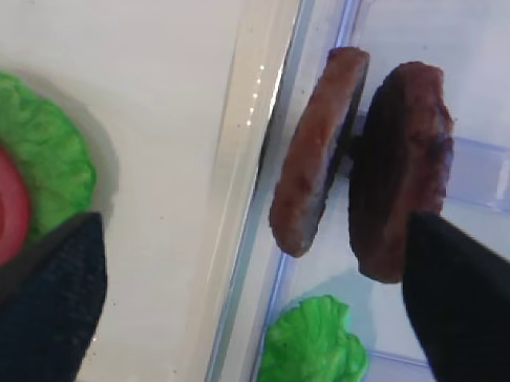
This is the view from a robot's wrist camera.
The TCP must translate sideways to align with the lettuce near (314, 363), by 3.0 cm right.
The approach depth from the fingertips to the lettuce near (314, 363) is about 9.1 cm.
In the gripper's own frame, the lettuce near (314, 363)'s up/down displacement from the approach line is 12.8 cm down.
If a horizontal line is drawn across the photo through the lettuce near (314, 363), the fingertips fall above it.
